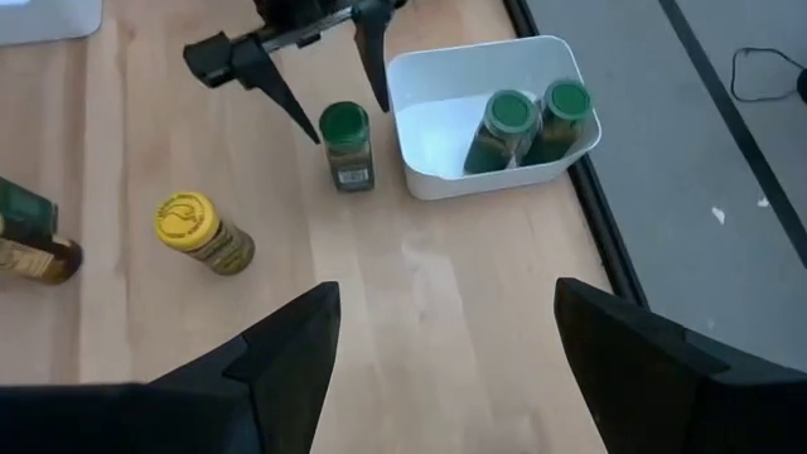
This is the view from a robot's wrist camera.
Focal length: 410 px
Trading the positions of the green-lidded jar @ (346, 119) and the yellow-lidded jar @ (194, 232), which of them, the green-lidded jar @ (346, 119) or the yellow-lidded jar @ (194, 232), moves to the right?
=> The yellow-lidded jar.
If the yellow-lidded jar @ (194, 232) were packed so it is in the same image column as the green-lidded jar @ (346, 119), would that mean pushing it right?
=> Yes.
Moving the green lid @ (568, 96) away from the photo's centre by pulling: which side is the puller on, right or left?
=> Right.
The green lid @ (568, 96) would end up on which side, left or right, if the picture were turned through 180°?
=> Left.
